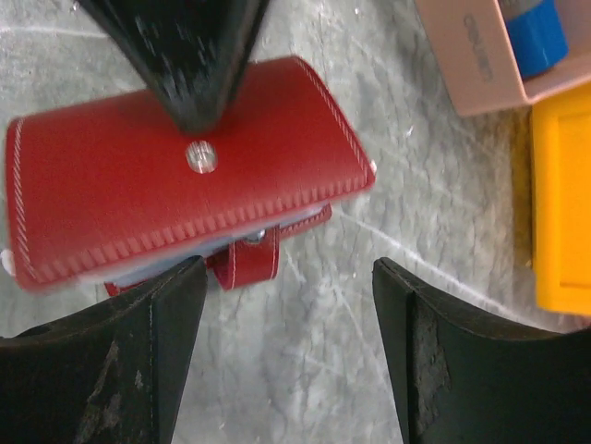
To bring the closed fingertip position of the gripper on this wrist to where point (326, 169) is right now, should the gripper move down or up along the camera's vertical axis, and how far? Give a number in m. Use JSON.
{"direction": "up", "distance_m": 0.032}

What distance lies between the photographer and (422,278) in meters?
0.205

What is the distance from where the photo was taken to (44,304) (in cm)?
14.5

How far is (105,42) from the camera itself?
0.463ft

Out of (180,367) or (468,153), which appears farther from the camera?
(468,153)

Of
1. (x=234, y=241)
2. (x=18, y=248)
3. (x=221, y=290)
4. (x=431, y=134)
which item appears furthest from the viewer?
(x=431, y=134)

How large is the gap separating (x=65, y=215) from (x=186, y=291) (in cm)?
4.1

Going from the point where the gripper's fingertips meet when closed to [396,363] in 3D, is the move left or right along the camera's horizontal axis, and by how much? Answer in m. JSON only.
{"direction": "right", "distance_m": 0.030}

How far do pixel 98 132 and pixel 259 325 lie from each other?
110 millimetres

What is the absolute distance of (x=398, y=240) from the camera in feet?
0.644

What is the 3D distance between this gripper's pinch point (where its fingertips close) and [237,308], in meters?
0.043

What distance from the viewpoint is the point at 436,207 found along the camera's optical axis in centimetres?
20.2

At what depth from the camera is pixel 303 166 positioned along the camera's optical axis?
0.373ft

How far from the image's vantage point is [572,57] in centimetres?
19.1

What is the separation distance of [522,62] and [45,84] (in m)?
0.220

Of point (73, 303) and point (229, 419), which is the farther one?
point (229, 419)

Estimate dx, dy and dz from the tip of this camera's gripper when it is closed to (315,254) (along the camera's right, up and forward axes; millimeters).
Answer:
(10, -1, 32)

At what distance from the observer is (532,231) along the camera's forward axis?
0.229m

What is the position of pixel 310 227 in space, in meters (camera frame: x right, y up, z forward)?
(0.004, -0.004, 0.175)

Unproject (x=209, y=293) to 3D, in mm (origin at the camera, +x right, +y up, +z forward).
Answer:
(-43, -34, 166)

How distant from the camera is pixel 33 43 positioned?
134 millimetres

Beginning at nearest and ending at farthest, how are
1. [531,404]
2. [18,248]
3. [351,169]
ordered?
[531,404], [18,248], [351,169]

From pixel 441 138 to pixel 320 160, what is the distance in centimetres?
11.2

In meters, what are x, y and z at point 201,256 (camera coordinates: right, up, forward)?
(-0.040, -0.015, 0.145)

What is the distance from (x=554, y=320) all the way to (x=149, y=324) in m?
0.267

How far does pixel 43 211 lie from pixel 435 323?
10.3cm
